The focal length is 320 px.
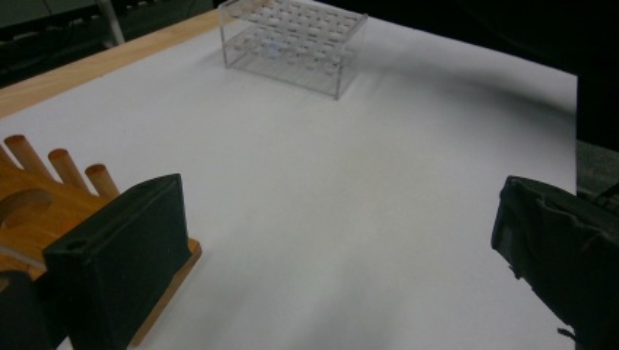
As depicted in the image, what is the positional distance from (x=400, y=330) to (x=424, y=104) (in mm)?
269

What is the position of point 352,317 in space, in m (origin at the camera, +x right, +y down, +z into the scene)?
(0.027, 0.089, 0.199)

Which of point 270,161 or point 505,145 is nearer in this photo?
point 270,161

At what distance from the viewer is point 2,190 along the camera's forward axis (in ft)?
0.474

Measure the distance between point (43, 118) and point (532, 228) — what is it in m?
0.402

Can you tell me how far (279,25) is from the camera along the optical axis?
34.4cm

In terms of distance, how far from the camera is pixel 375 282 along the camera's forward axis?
216 millimetres

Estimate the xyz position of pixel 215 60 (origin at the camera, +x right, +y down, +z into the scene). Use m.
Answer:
(-0.125, -0.153, 0.420)

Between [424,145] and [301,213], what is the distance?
154 mm

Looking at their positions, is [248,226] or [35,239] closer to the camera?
[35,239]

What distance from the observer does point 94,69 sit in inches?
16.59

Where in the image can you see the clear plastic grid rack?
(292,44)

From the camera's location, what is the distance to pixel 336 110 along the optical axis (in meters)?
0.357

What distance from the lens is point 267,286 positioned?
21.0 cm

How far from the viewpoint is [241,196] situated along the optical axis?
0.860 ft

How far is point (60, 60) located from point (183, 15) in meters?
0.807

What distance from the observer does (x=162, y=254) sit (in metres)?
0.077

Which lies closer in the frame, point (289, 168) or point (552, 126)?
point (289, 168)
